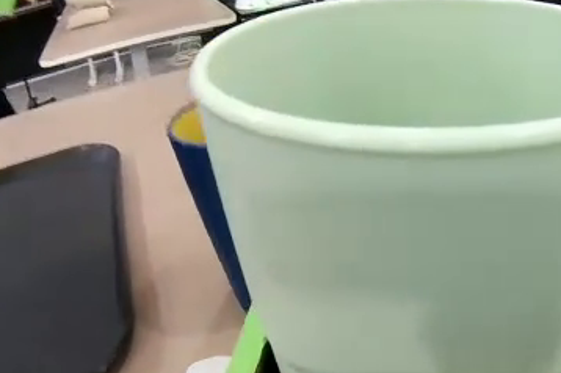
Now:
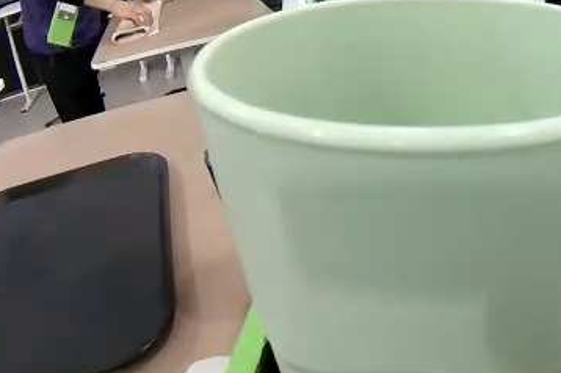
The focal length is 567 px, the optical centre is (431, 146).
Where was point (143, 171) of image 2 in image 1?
[94, 164]
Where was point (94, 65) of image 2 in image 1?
[43, 62]
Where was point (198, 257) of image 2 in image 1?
[157, 262]
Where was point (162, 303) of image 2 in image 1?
[119, 314]
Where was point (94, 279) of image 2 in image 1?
[39, 287]
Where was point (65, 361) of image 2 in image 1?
out of view
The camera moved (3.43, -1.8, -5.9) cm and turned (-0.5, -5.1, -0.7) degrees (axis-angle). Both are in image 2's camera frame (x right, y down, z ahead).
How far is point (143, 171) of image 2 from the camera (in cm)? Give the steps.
Same point in image 1: (94, 164)
Lens distortion: too large to triangulate
Estimated depth ≈ 57.3 cm
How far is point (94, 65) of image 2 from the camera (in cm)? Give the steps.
Same point in image 1: (43, 62)
Lens distortion: too large to triangulate
Estimated depth ≈ 145.2 cm
